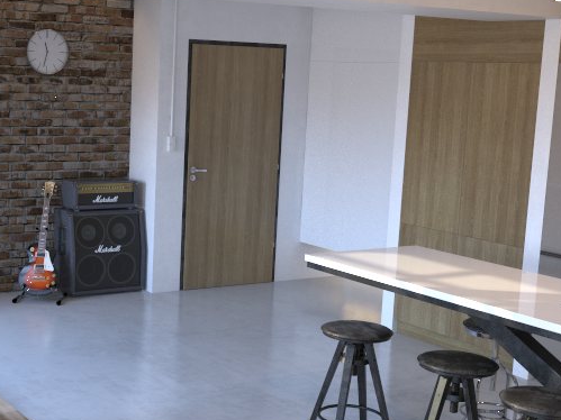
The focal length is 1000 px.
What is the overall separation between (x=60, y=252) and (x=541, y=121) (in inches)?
155

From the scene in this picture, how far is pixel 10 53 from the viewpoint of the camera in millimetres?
7794

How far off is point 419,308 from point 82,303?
262 centimetres

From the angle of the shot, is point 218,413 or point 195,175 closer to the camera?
point 218,413

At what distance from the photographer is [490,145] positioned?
671 cm

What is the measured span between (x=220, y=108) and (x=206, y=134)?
0.85 ft

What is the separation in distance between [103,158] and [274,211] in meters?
1.63

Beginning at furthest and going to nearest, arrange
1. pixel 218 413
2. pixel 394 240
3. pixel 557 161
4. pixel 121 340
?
pixel 394 240
pixel 121 340
pixel 557 161
pixel 218 413

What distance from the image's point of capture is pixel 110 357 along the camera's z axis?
21.0ft

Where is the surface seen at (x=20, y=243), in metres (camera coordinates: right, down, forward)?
(-2.14, 0.27, 8.06)

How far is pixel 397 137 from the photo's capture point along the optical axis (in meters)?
7.39

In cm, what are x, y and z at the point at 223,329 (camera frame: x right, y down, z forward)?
(-42, 88, 730)

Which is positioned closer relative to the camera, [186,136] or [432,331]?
[432,331]

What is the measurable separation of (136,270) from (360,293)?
1.97m

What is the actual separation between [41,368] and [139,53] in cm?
327

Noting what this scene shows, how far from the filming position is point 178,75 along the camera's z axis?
8.22 m

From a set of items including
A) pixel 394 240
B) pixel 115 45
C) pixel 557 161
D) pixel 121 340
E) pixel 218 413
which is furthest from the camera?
pixel 115 45

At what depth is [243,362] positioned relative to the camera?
651cm

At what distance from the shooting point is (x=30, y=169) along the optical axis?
26.3 feet

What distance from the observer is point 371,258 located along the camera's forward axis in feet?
17.8

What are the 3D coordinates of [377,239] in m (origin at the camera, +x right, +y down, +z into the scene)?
(0.79, 0.25, 8.40)

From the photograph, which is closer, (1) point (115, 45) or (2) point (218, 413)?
(2) point (218, 413)

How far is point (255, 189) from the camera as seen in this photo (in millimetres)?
8839
